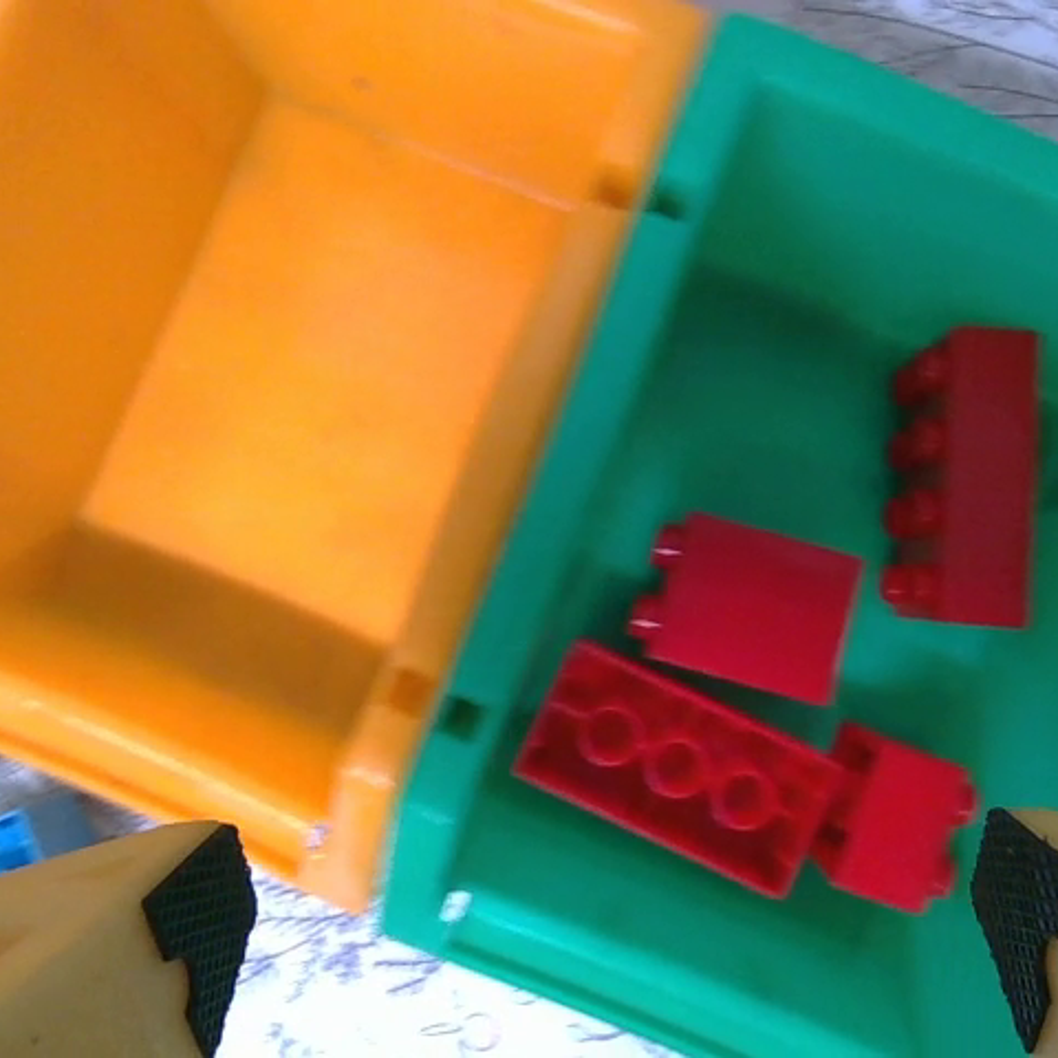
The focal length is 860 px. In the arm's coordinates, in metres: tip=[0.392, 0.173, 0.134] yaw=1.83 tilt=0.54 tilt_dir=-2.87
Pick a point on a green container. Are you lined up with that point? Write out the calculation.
Green container: at (818, 245)
Where the gripper would land: (613, 738)
Offset right in the picture ≈ 0.046 m
Offset up in the picture ≈ 0.105 m
Picture right, in the arm's axes = (cos(yaw), sin(yaw)) = (cos(1.83), sin(1.83)) = (-0.256, 0.967)
Picture up, in the arm's axes = (-sin(yaw), cos(yaw)) = (-0.967, -0.256)
Move = offset right * picture right + offset up * picture up = 0.046 * (-0.256, 0.967) + 0.105 * (-0.967, -0.256) = (-0.113, 0.018) m
Goal = tip + move = (0.392, 0.173) + (-0.113, 0.018) = (0.279, 0.191) m
Distance to move = sqrt((-0.113)^2 + 0.018^2) = 0.114 m
Lined up (within 0.02 m)? 0.114 >= 0.02, so no
